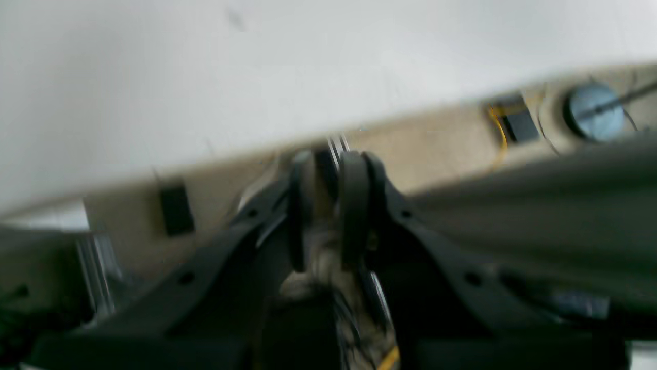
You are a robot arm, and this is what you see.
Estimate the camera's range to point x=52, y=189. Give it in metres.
0.167 metres
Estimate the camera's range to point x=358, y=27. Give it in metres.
0.183 metres
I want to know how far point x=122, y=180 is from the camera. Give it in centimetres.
16.7 centimetres
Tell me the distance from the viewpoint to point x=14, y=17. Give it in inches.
7.4 inches
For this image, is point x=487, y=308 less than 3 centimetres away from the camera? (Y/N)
N
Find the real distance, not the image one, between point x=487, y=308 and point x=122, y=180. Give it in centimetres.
19.2 centimetres
